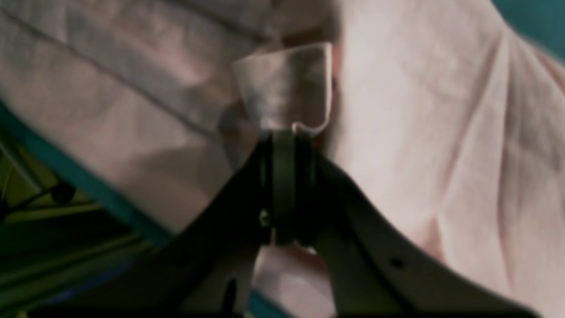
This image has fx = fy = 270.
For pixel [28, 116] and pixel [496, 276], whose distance to the camera is larger?
pixel [28, 116]

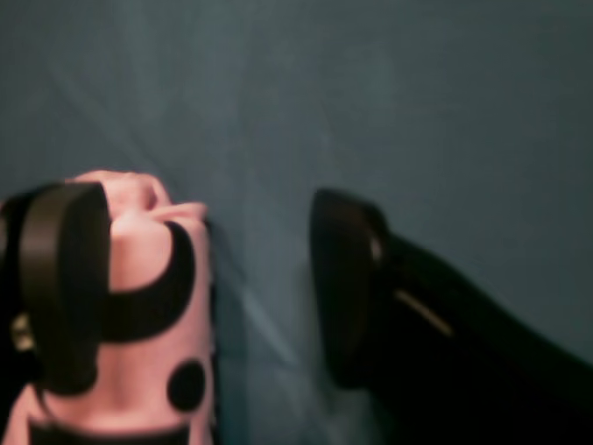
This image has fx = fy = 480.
For pixel [471, 51] and pixel [217, 153], whose distance to the camera is larger?
pixel [217, 153]

